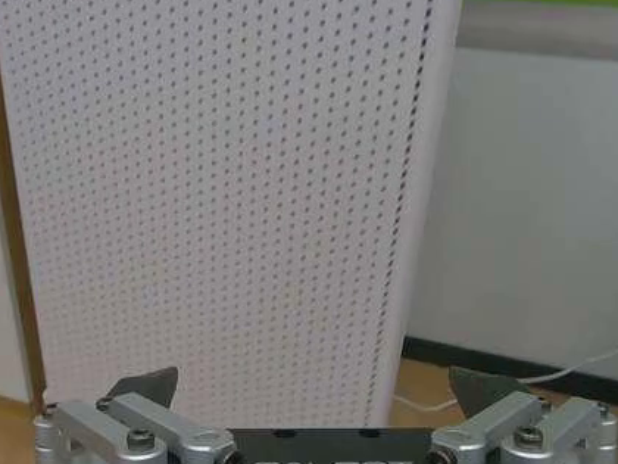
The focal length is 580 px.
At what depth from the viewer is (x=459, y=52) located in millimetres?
1058

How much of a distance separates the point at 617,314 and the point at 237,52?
0.959 meters

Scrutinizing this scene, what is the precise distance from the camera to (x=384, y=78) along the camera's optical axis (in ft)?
1.993

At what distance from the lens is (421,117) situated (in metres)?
0.620

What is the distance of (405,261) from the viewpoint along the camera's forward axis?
69.5cm

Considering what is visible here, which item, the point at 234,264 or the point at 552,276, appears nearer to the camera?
the point at 234,264

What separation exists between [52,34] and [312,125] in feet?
1.090

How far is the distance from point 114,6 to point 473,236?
32.47 inches

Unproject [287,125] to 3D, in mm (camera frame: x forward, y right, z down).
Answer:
(652, -25, -118)

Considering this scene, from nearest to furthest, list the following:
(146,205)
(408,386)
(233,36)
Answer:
(233,36) → (146,205) → (408,386)

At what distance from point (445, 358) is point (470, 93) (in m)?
0.578

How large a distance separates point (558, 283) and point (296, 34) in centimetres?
83.6

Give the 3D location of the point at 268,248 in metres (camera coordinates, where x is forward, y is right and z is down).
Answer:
(0.720, -0.051, 0.021)

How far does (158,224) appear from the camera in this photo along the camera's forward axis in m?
0.747

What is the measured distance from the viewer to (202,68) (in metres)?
0.650

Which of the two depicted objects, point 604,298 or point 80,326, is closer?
point 80,326

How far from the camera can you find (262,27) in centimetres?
61.7

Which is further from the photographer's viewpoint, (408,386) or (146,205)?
(408,386)

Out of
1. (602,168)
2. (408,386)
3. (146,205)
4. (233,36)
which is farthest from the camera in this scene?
(408,386)

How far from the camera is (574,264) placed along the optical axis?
1.166m

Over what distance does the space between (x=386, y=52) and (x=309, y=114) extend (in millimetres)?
104

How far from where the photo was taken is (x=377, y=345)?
0.742 meters

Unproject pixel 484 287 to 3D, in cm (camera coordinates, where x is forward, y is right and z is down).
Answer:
(123.5, 36.8, 11.9)
